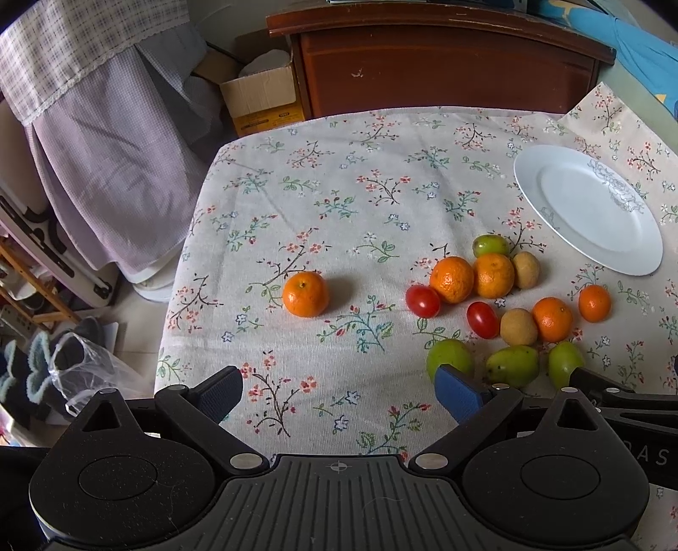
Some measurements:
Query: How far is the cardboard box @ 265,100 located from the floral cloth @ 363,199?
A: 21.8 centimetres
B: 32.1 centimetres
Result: B
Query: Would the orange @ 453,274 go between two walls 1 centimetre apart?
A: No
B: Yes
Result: A
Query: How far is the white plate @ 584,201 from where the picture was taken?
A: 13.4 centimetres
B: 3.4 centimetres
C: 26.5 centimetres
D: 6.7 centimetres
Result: C
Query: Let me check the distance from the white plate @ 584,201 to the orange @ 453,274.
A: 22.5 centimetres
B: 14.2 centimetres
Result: A
